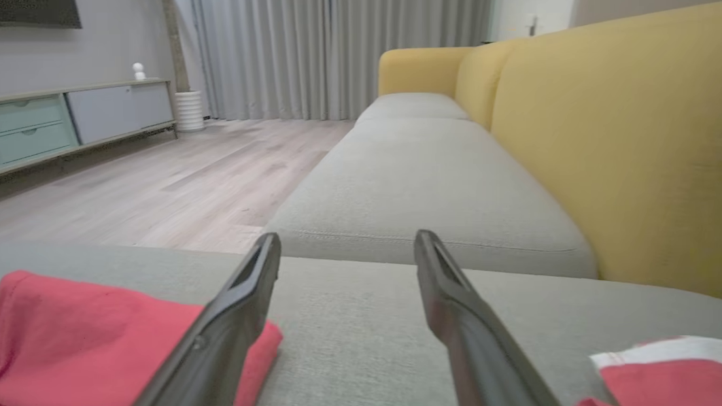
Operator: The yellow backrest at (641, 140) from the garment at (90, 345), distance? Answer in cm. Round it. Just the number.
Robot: 68
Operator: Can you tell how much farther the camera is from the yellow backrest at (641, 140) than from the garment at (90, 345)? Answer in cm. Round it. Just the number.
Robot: 27
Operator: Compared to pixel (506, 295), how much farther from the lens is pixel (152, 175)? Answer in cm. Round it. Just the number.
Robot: 159
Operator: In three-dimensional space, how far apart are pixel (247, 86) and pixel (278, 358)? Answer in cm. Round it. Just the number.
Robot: 392
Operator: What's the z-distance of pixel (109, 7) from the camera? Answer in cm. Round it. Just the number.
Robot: 244
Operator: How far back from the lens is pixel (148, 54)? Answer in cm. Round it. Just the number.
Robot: 282
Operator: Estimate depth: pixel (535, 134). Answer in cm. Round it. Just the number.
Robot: 91
